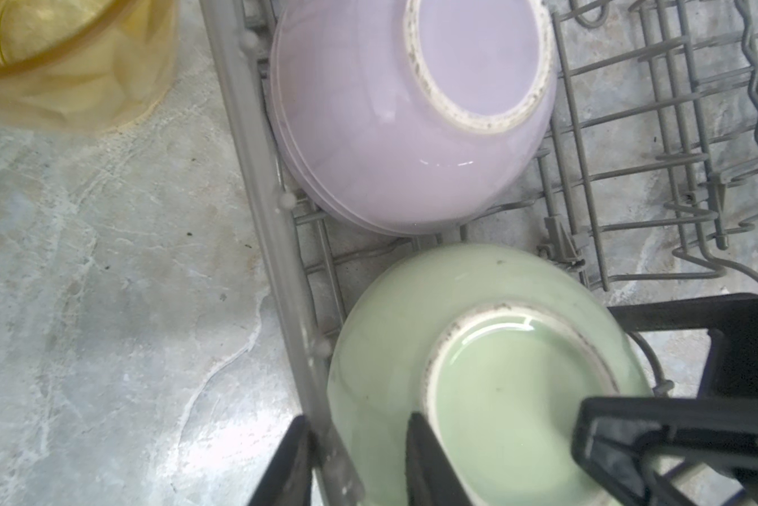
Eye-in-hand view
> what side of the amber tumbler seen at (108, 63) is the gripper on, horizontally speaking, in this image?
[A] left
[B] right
[B] right
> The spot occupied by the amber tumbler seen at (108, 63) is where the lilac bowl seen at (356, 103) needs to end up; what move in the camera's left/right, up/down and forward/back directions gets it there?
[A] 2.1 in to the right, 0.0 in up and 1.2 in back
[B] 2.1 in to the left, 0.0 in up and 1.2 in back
[B] 2.1 in to the left, 0.0 in up and 1.2 in back
